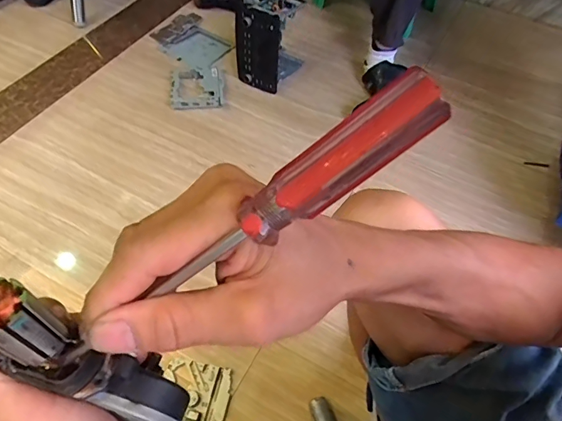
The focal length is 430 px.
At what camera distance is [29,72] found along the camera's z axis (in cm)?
114.9

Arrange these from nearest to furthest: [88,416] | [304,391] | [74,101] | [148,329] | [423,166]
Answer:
[148,329], [88,416], [304,391], [423,166], [74,101]

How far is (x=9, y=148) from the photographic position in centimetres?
101.5

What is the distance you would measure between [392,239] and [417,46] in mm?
1086

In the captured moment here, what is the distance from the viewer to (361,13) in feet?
4.15

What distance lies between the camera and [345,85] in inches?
43.95

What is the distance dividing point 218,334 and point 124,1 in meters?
1.41

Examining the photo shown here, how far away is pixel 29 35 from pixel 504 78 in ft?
4.35

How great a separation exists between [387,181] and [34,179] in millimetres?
799

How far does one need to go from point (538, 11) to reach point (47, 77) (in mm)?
1401

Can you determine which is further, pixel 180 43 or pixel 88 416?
pixel 180 43

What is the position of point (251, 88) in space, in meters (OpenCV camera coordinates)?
(-0.077, -0.324, 1.132)

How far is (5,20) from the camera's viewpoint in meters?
1.25

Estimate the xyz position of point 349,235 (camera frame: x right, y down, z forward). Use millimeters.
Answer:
(37, 13, 225)

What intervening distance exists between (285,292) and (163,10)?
1.34m

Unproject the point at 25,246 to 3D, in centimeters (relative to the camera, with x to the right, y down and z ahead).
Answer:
(-51.1, 7.3, 87.3)

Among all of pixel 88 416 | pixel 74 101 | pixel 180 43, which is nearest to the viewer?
pixel 88 416

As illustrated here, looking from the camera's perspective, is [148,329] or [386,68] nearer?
[148,329]

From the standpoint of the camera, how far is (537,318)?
0.29 m

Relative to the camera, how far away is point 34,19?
49.37 inches

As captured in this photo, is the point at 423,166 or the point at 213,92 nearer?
the point at 423,166

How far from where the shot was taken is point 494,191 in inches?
38.40

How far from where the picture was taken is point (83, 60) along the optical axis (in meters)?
1.18
